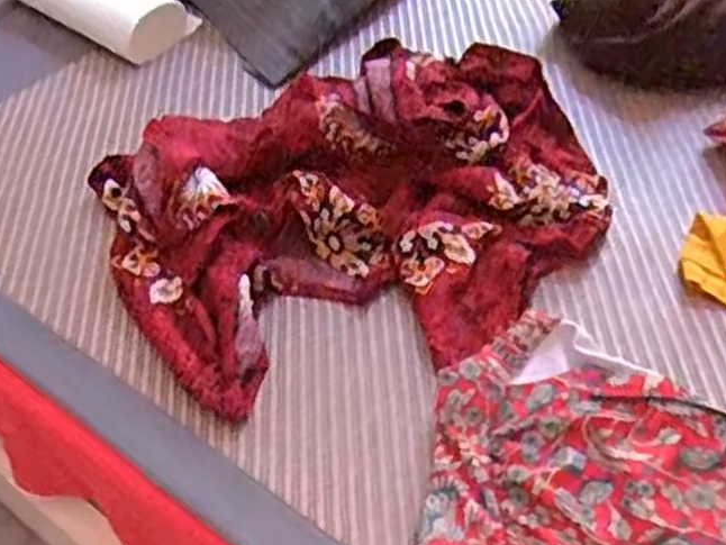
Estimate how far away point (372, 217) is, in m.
0.59
